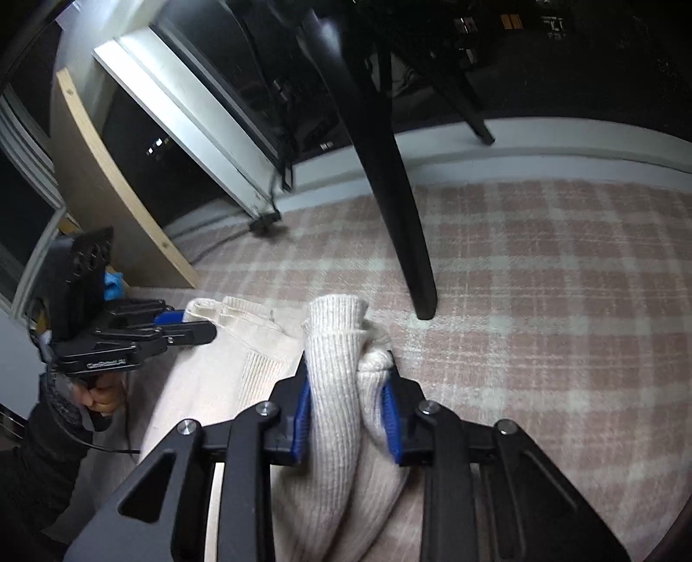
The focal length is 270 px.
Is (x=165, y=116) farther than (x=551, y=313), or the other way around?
(x=165, y=116)

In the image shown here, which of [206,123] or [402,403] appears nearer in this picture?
[402,403]

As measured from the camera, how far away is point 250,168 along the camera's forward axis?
271 mm

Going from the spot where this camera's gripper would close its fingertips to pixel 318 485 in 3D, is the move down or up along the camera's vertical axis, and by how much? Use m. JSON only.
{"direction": "down", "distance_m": 0.036}

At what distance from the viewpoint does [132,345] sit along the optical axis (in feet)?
0.468

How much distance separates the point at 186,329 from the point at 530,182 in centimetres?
29.1

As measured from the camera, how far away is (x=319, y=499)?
7.6 cm

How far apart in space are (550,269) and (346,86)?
129mm

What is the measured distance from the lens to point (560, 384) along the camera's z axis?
0.083 m

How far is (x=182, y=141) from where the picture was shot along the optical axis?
0.715 ft

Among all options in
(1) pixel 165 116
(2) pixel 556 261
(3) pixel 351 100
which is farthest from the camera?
(1) pixel 165 116

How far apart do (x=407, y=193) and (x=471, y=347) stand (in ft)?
0.250

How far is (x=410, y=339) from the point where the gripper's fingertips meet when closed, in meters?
0.034

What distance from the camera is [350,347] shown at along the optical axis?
95mm

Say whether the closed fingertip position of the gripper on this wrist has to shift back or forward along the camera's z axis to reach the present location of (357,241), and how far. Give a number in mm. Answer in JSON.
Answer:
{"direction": "forward", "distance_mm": 60}

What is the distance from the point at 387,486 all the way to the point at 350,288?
117mm

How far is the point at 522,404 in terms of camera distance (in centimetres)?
8.9

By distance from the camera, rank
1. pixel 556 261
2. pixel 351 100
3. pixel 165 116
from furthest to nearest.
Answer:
pixel 165 116
pixel 556 261
pixel 351 100

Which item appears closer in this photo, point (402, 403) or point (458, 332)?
point (402, 403)

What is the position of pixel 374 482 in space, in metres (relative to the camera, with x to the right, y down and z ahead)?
(0.012, 0.085, 0.094)

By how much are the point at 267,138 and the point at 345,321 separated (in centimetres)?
27.7

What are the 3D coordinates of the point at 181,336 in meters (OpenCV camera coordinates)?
(-0.139, 0.040, 0.190)

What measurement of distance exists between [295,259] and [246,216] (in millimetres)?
143

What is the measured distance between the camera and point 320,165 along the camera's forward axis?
0.267 m

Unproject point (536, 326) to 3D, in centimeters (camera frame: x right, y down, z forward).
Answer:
(9.0, 1.8, 10.2)

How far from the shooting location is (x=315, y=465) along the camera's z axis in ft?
0.261

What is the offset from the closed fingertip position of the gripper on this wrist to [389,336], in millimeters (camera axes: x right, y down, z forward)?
(22, -11, 9)
